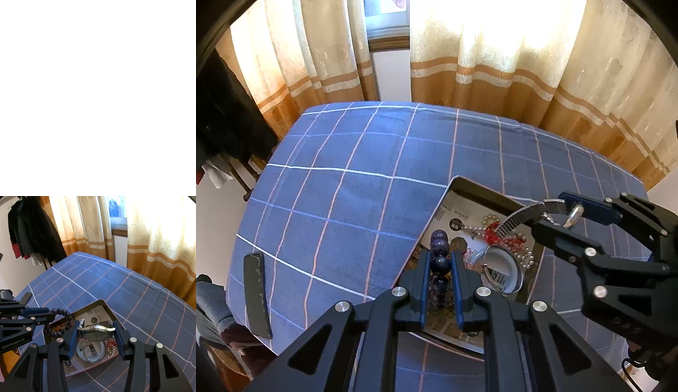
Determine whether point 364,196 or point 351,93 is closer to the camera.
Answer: Point 364,196.
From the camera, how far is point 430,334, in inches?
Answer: 7.6 inches.
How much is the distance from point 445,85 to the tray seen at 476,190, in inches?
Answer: 23.7 inches.
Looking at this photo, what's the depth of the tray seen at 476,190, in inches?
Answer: 9.9 inches.
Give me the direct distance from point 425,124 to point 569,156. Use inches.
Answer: 13.0 inches.
